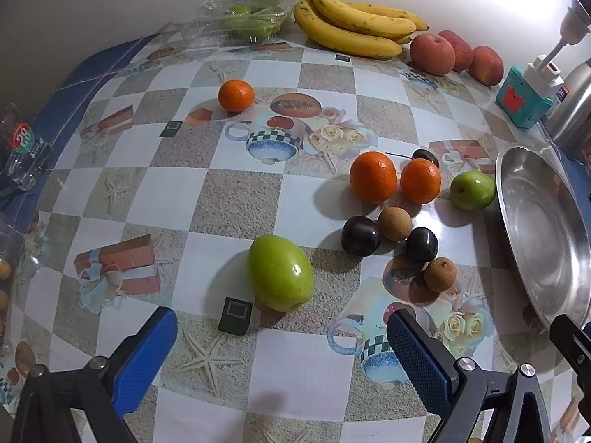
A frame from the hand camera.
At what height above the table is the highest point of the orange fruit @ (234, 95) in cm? around 3.0cm
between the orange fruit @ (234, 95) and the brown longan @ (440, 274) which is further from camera the orange fruit
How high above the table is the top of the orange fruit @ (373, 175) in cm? around 3.5cm
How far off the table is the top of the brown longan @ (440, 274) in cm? around 2.1cm
